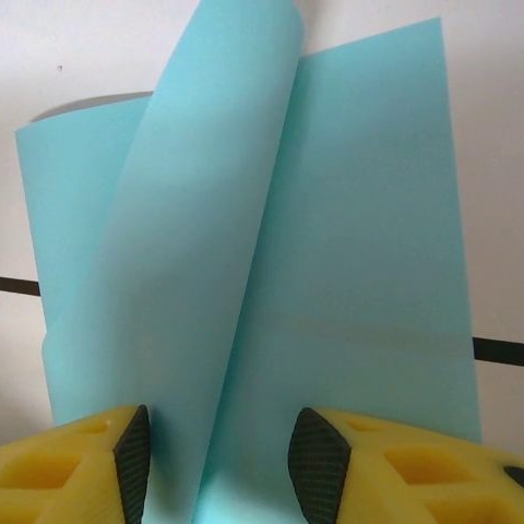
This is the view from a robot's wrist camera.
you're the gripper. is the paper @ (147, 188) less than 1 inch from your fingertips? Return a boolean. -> false
